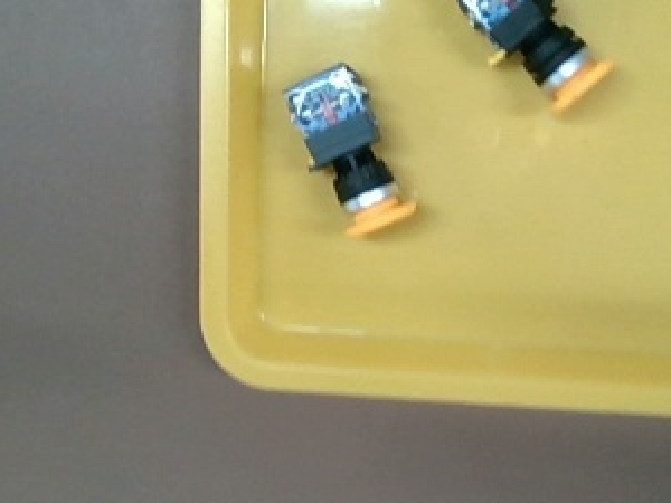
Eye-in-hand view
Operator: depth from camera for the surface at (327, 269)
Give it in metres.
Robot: 0.474 meters
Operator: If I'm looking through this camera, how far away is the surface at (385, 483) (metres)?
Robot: 0.487 meters
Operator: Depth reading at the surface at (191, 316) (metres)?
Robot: 0.488 meters
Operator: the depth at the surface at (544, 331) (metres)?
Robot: 0.462 meters
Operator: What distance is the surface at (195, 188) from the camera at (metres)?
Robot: 0.476 meters
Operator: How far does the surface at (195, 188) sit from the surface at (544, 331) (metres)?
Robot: 0.204 meters
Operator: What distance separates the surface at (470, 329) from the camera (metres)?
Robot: 0.467 meters
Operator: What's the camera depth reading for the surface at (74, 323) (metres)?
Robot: 0.498 meters
